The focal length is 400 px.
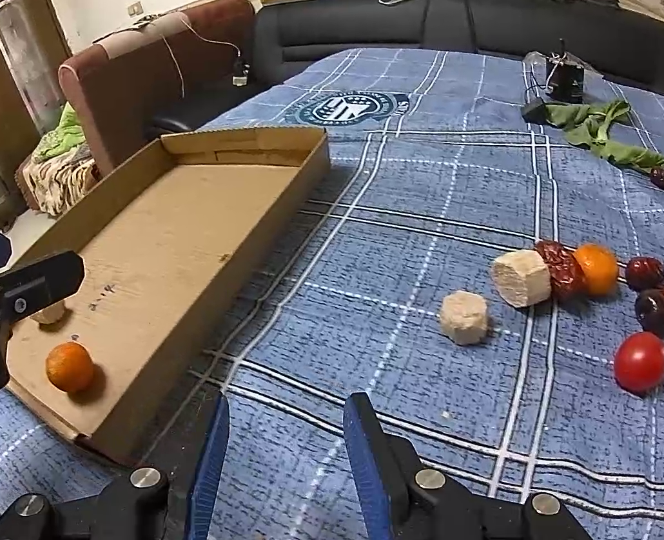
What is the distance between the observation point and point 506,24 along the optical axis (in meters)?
1.020

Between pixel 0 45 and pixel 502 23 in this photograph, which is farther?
pixel 0 45

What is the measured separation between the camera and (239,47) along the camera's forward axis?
159.8 cm

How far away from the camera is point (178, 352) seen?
0.612 feet

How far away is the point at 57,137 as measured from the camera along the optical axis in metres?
1.964

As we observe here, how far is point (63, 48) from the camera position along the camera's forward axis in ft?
7.886

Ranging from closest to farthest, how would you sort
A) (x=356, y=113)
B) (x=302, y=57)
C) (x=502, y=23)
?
(x=356, y=113) → (x=502, y=23) → (x=302, y=57)

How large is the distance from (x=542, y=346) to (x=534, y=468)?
0.225ft

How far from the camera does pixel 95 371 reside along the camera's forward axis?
20.5cm

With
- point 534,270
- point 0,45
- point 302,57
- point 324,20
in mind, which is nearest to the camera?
point 534,270

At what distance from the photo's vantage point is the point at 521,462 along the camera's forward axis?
14.3cm

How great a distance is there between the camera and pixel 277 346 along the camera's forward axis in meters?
0.209

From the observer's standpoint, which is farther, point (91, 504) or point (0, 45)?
point (0, 45)

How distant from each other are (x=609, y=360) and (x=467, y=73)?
1.678ft

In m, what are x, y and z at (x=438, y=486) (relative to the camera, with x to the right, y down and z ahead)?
(0.024, 0.045, 0.073)

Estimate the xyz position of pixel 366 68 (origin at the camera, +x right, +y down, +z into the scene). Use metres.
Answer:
(0.064, -0.330, 0.592)

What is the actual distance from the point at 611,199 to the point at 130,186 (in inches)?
17.73

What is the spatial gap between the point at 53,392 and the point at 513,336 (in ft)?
0.897

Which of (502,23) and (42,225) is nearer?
(502,23)

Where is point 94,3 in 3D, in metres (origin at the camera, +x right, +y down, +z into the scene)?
(-1.675, -2.067, 2.072)

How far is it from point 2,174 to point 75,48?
4.107 feet

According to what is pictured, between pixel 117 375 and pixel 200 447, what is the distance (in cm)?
15.3

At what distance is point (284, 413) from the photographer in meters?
0.176
